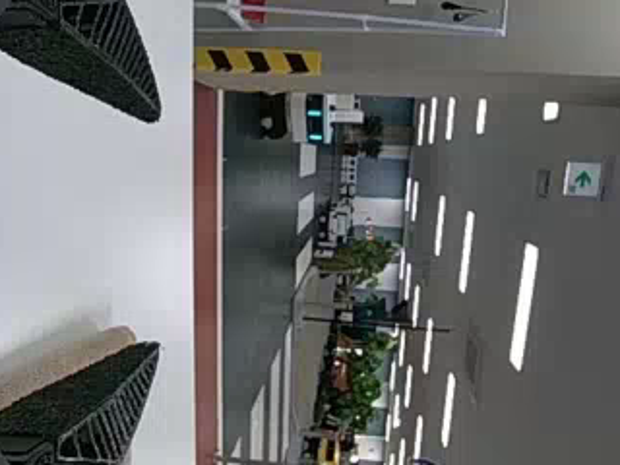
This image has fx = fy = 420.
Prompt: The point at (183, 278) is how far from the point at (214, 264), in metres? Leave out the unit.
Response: 2.64

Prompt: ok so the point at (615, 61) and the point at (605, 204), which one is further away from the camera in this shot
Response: point at (605, 204)

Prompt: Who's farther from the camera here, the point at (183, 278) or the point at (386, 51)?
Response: point at (386, 51)

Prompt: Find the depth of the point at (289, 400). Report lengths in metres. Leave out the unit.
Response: 6.77

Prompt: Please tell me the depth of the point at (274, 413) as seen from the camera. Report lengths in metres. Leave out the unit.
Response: 5.72

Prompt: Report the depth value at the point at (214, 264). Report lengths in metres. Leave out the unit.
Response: 3.17

